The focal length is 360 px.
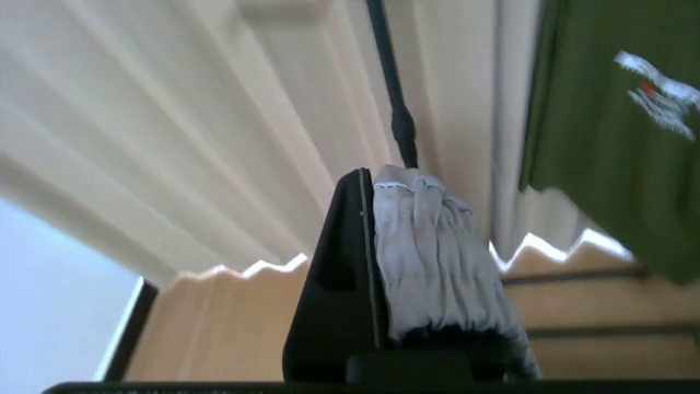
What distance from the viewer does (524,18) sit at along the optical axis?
0.579m

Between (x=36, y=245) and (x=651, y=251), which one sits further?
(x=36, y=245)

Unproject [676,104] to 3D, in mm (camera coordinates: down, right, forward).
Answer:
(-138, 486, 524)

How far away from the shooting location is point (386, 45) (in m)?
0.505

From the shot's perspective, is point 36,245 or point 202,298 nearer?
point 36,245

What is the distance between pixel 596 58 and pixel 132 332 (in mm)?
1866

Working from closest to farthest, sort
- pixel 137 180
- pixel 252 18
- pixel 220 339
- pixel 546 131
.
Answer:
pixel 252 18 → pixel 546 131 → pixel 137 180 → pixel 220 339

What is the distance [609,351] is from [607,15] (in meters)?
0.939

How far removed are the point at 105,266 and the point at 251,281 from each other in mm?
602

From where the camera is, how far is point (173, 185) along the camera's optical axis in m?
1.044

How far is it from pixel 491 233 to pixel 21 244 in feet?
5.224

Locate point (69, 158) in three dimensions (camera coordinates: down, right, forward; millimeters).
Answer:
(-106, -753, 944)

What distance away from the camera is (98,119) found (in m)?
0.824

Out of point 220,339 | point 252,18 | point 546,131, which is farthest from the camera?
point 220,339

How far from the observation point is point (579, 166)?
77.1 cm

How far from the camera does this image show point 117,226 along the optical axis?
1.274m

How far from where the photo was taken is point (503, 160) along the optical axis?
0.867 m

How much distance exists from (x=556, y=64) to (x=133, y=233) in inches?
55.65

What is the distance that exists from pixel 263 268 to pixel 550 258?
112.2 cm

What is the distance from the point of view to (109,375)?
147.3 centimetres

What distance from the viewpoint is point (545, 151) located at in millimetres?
809

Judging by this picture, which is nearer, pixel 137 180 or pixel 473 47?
pixel 473 47

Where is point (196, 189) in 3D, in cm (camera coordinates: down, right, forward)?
(-2.3, -45.5, 105.6)
